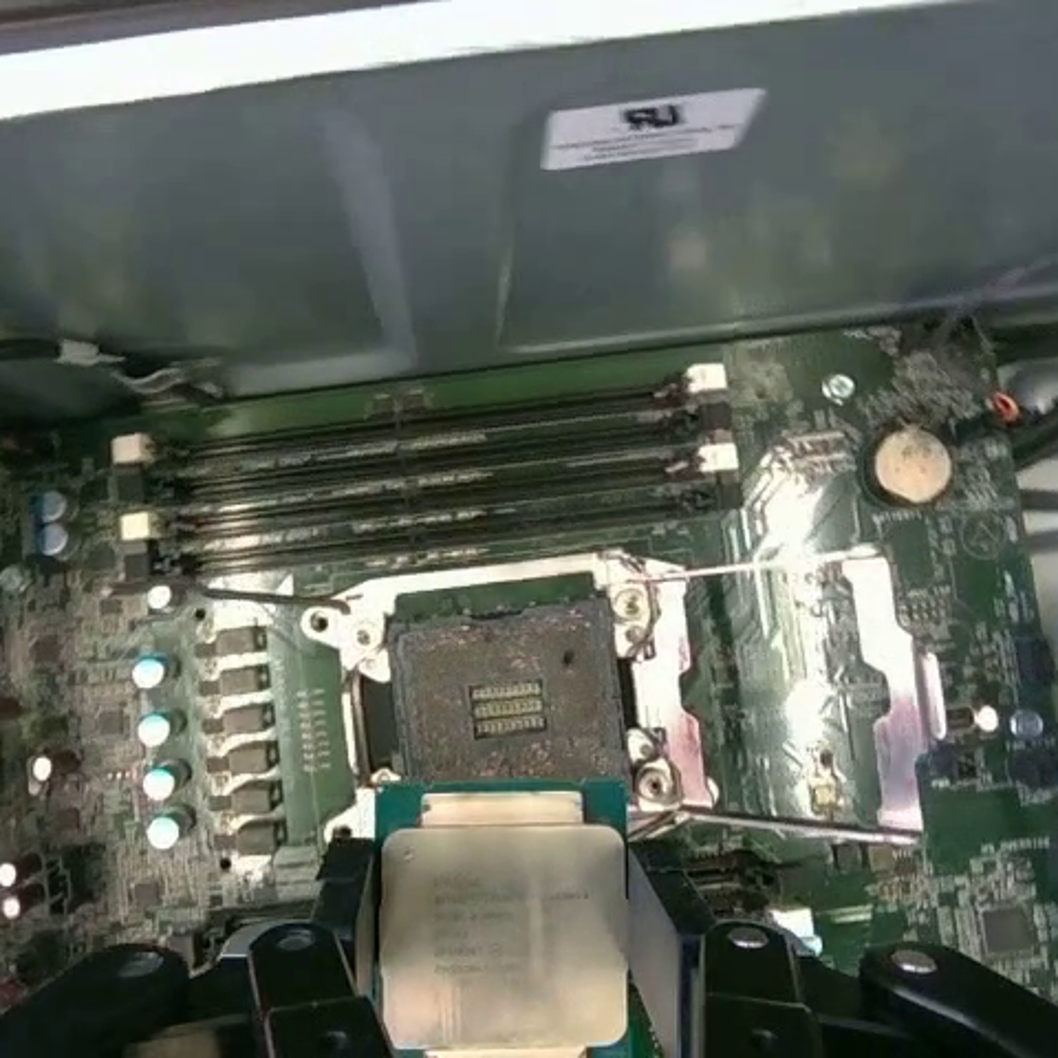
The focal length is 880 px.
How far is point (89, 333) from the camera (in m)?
0.19
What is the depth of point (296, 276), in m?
0.17
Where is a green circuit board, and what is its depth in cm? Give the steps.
Pixel: (801, 589)
Edge pixels: (4, 765), (1047, 659)
Size in the image = sqrt((1047 - 4)^2 + (765 - 659)^2) = 1048 px
Physical size: about 27.5 cm
Depth = focal length * physical size / size in the image = 880 * 27.5 / 1048 = 23.1 cm
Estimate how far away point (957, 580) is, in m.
0.23
